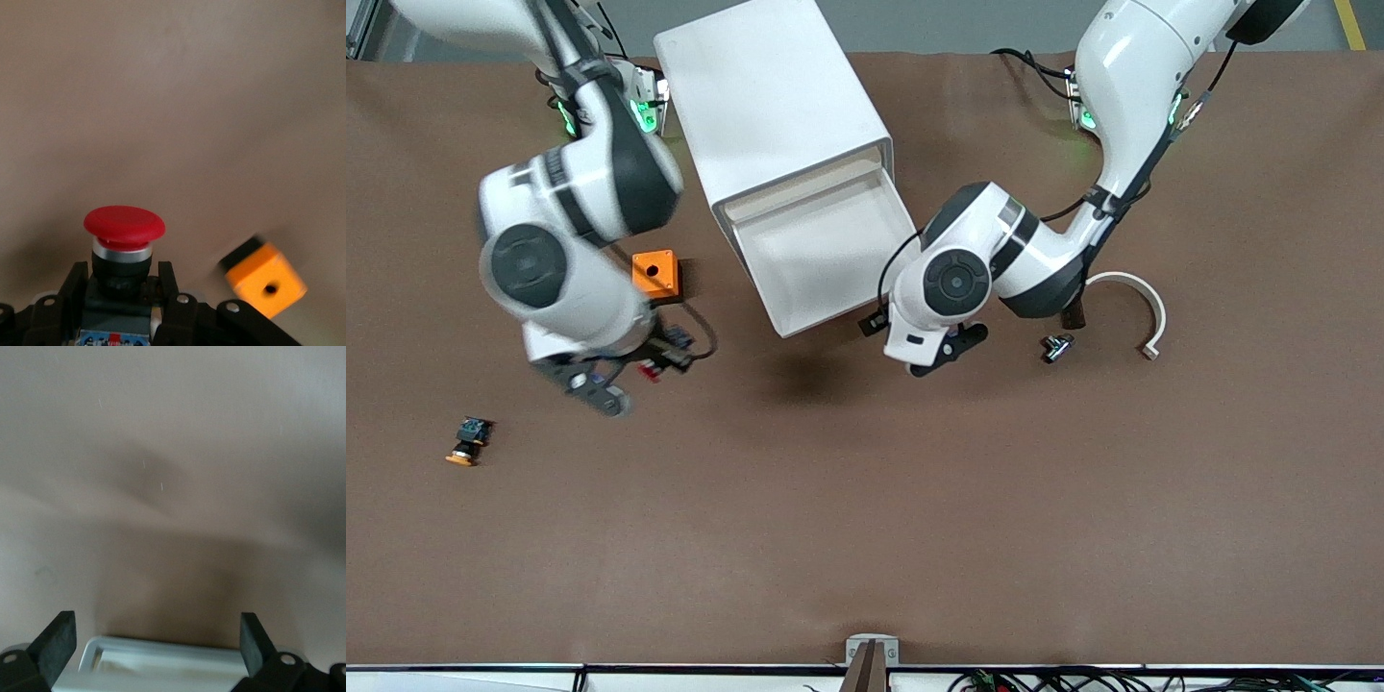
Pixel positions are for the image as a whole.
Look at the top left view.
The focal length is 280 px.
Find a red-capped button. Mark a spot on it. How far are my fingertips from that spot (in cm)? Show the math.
Where the fingertips would meet: at (122, 275), depth ≈ 16.4 cm
Red-capped button: at (125, 227), depth ≈ 12.6 cm
Forward = object depth − fingertip depth = 12.6 − 16.4 = -3.8 cm
Right of the fingertips ≈ 0.4 cm
Down from the fingertips ≈ -3.6 cm
Total distance = √(forward² + right² + down²) = √((-3.8)² + 0.4² + (-3.6)²) = 5.2 cm
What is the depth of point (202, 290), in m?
0.43
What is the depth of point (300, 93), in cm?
37.7
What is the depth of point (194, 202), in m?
0.40
